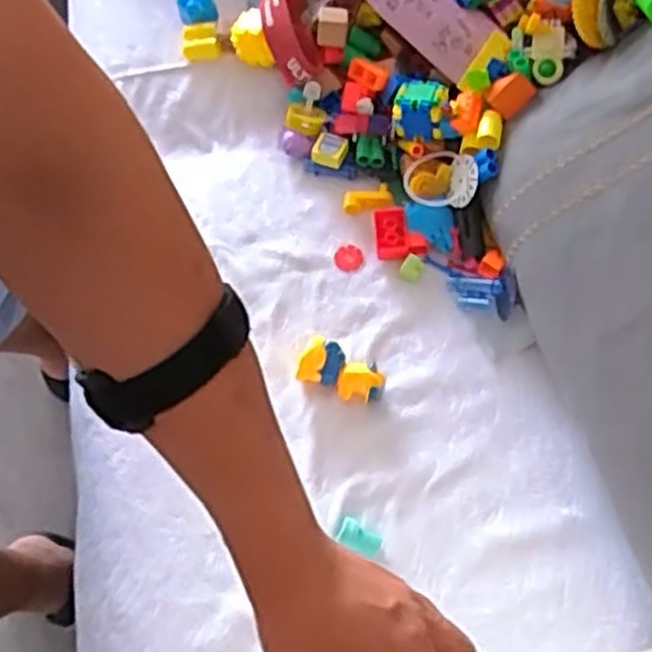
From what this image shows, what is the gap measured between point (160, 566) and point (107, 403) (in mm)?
356

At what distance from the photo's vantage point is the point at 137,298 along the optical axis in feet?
1.043

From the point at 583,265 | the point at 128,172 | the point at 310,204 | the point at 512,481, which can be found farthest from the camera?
the point at 310,204

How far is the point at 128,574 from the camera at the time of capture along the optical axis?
703mm

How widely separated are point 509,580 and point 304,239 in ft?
1.198

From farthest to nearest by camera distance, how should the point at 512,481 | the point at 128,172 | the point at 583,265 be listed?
the point at 512,481 → the point at 583,265 → the point at 128,172

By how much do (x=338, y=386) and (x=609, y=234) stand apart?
10.77 inches

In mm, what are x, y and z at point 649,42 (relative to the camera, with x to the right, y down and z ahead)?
(291, -254, 654)

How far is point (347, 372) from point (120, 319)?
0.411 meters

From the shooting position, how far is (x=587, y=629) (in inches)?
25.84

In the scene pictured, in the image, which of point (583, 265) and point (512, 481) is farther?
point (512, 481)

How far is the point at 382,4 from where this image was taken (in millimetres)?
801

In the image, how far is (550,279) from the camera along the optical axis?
0.666m

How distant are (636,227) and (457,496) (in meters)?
0.275

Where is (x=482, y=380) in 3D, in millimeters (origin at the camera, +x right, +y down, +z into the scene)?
(146, 50, 739)

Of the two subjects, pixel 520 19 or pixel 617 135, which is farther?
pixel 520 19

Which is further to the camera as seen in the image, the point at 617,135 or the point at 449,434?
the point at 449,434

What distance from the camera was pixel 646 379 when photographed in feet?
1.893

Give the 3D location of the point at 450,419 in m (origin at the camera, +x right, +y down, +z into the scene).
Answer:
(0.113, 0.083, 0.721)

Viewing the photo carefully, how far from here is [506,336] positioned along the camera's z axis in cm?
74.6

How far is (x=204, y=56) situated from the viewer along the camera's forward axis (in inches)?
35.12

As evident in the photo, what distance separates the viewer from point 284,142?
0.847m

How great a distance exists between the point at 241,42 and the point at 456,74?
246 mm
